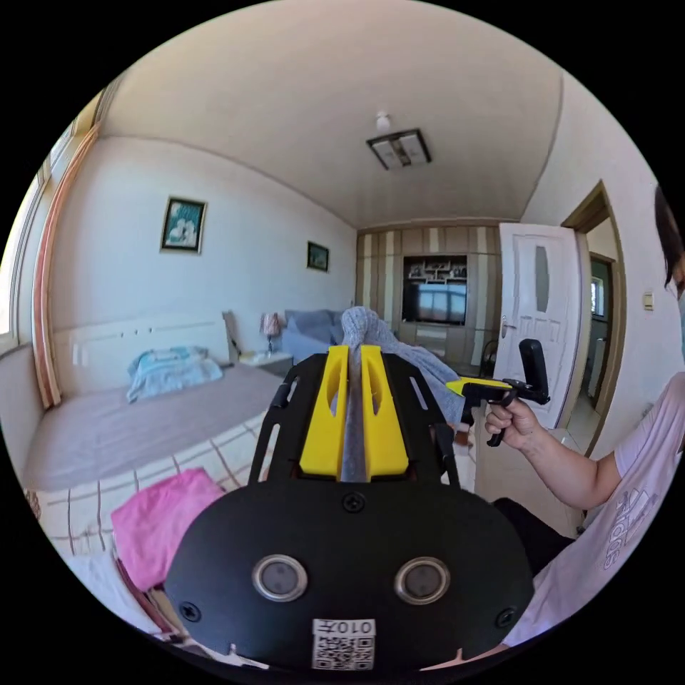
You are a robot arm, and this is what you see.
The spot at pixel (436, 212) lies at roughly 125.3 inches from the camera.
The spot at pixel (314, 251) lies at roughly 130.4 inches from the camera.
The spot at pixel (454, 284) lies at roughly 142.9 inches from the camera.
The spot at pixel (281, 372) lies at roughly 95.4 inches from the camera.
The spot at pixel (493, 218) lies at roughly 110.0 inches from the camera.
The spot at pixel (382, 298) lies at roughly 171.2 inches from the camera.
